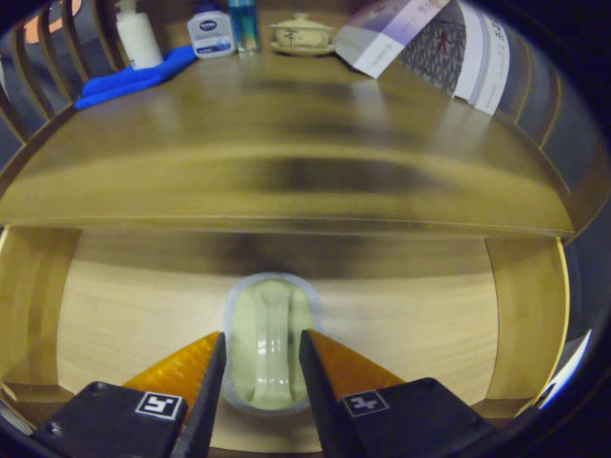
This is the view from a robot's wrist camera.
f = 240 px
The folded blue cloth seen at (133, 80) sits 16.3 centimetres from the camera.
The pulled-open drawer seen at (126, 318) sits 15.6 centimetres from the camera.
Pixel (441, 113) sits 16.7 centimetres from the camera.
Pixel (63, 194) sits 9.0 centimetres from the camera.
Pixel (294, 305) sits 15.9 centimetres from the camera.
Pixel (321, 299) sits 17.9 centimetres from the camera.
